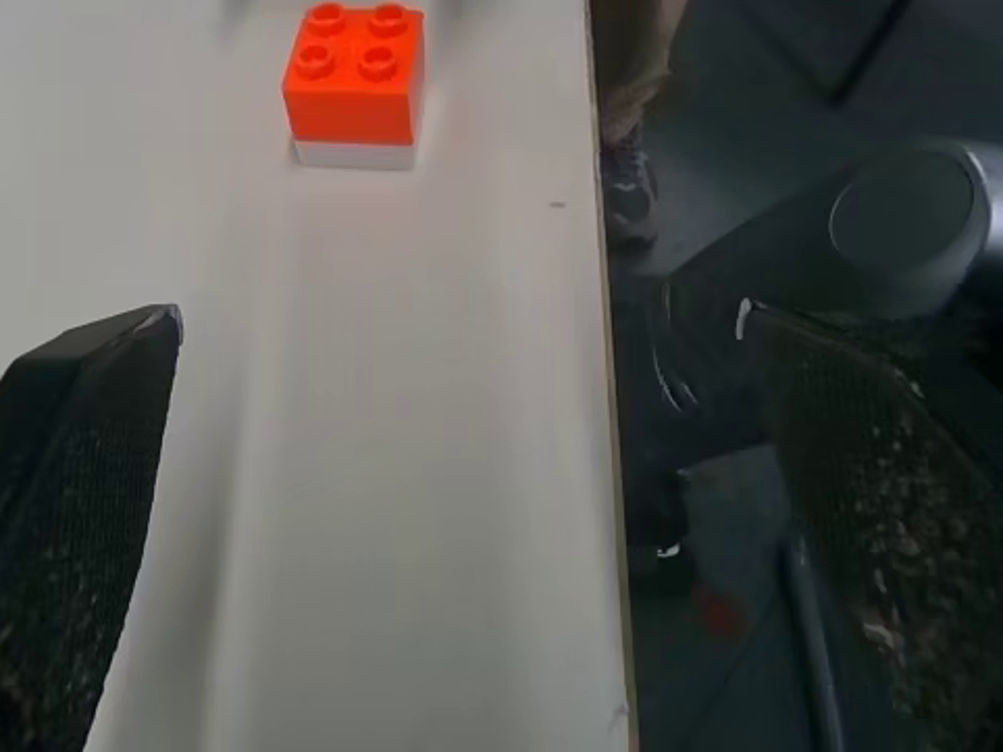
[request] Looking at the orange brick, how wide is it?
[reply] 3.2 cm.
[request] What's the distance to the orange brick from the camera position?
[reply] 19.5 cm.
